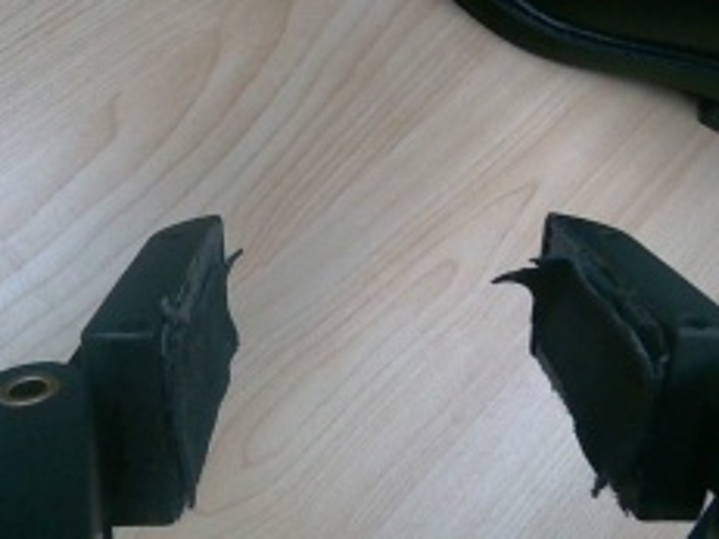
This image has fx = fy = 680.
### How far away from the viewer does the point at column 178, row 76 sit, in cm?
26

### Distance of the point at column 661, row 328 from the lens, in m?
0.08

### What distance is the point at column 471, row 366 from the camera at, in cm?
25

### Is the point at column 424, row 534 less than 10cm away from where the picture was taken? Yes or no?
no

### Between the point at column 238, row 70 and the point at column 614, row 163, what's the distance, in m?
0.16

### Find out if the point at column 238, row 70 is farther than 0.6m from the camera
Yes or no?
no

